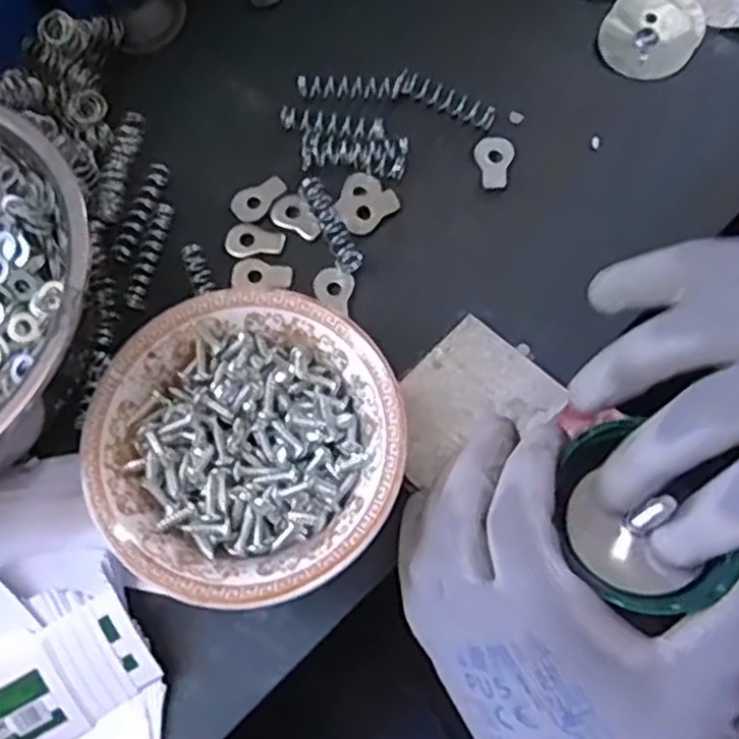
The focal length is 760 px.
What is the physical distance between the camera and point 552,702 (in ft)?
0.774

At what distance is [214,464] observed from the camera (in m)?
0.299

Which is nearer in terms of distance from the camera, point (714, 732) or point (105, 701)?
point (714, 732)

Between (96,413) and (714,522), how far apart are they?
8.66 inches

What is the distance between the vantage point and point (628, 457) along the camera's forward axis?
0.254 m

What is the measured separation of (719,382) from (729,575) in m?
0.063

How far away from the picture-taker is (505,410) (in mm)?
326

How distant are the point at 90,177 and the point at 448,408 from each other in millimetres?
210

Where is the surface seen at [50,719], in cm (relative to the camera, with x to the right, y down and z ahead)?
(-12.2, 13.4, 28.3)

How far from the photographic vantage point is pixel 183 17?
16.51 inches

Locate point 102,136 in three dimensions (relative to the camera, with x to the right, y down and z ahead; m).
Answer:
(-0.136, -0.118, 0.377)

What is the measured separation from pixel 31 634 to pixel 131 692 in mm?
45

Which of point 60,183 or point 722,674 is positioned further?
point 60,183

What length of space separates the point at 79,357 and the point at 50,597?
0.104m

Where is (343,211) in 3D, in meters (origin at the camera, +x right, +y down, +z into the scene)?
(-0.013, -0.076, 0.367)

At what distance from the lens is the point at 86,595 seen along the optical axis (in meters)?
0.292

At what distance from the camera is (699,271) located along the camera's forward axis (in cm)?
25.2

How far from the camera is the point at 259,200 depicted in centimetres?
37.3

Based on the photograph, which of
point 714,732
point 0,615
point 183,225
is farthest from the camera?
point 183,225

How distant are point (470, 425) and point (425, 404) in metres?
0.021

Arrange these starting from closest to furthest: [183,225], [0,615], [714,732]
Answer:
[714,732], [0,615], [183,225]

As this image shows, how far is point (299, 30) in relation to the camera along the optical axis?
409mm

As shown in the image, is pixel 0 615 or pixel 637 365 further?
pixel 0 615
